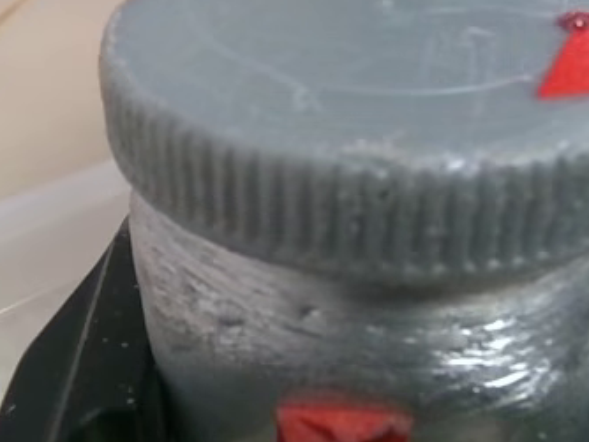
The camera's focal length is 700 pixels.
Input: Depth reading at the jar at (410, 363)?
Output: 5.5 cm.
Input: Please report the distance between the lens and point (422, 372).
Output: 5.5 cm.
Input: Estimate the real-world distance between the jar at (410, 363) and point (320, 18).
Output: 3.0 cm.
